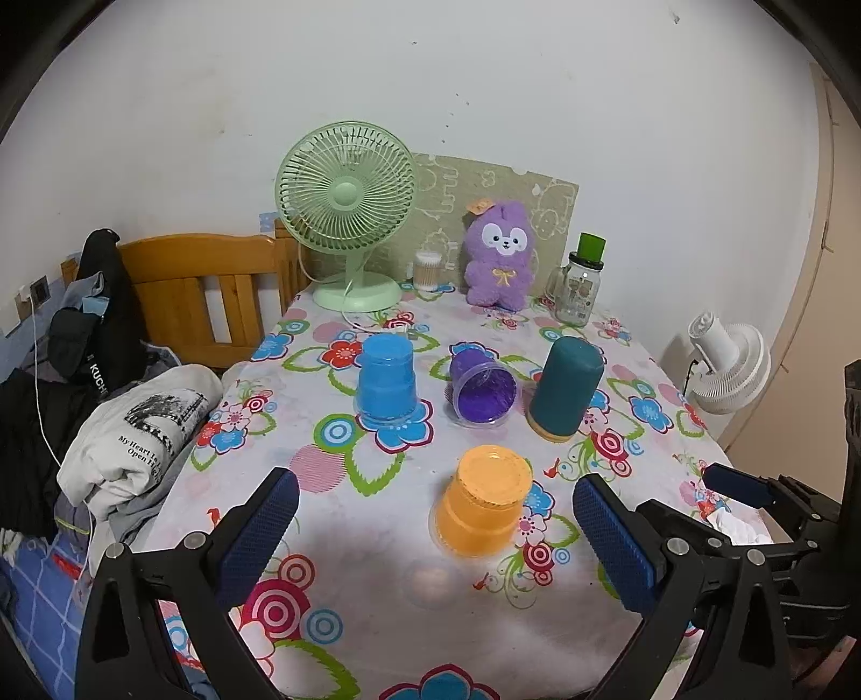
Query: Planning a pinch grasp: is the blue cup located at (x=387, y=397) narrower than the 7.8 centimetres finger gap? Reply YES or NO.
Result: YES
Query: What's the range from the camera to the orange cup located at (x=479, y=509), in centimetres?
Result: 20.5 centimetres
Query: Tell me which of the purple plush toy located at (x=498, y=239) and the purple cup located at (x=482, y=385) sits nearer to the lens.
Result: the purple cup
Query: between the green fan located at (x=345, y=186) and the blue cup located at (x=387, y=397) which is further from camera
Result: the green fan
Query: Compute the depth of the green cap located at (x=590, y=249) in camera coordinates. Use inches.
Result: 21.4 inches
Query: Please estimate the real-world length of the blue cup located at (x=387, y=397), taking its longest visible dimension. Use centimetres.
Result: 9.5 centimetres
